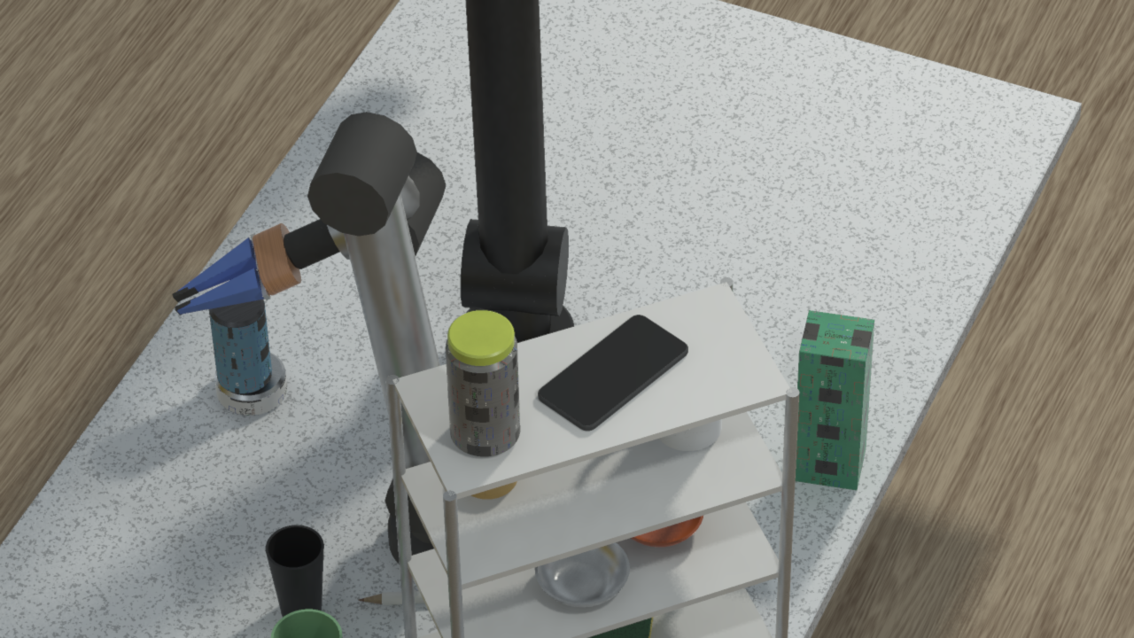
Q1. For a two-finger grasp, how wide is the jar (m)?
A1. about 0.07 m

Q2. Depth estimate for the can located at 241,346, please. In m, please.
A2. about 4.25 m

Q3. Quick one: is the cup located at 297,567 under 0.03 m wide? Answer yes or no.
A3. no

